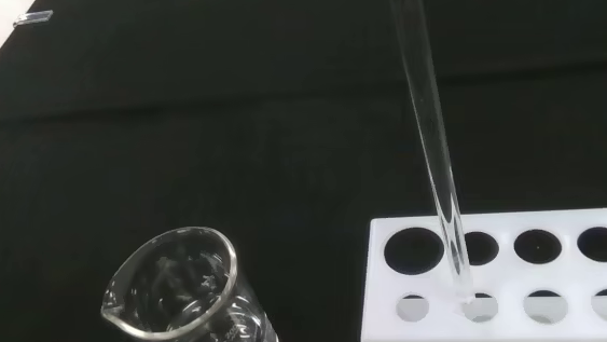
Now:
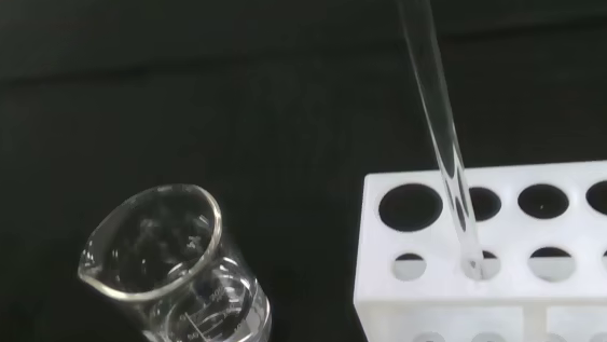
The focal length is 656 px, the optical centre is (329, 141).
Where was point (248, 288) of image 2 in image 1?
[259, 326]
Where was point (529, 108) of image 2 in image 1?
[525, 151]
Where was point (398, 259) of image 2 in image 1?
[402, 300]
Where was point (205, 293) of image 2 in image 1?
[220, 332]
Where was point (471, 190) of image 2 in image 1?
[468, 235]
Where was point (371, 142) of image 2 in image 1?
[374, 182]
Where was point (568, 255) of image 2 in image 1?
[561, 297]
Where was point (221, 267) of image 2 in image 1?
[234, 304]
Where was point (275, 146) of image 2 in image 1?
[282, 184]
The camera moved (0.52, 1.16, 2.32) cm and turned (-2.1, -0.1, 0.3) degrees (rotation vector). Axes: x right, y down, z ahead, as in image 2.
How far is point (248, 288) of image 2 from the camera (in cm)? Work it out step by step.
In image 1: (259, 326)
Lens distortion: small
With the camera's turn undone = (259, 326) rotated by (2.1, 0.1, -0.3) degrees = (262, 301)
Parallax in x = 262 - 248 = 14 px
Pixels from centre = 262 - 329 = -67 px
Depth = (focal length * move right - pixels from centre * move ahead) / parallax = (656 * 0.52 - (-67) * 2.32) / 14 = (341.12 - (-155.44)) / 14 = 496.56 / 14 = 35.5 cm
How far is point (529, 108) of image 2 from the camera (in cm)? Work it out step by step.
In image 1: (525, 151)
Lens distortion: small
With the camera's turn undone = (525, 151) rotated by (2.1, 0.1, -0.3) degrees = (526, 126)
Parallax in y = 126 - 108 = 18 px
Pixels from centre = 126 - 141 = -15 px
Depth = (focal length * move down - pixels from centre * move ahead) / parallax = (656 * 1.16 - (-15) * 2.32) / 18 = (760.96 - (-34.8)) / 18 = 795.76 / 18 = 44.2 cm
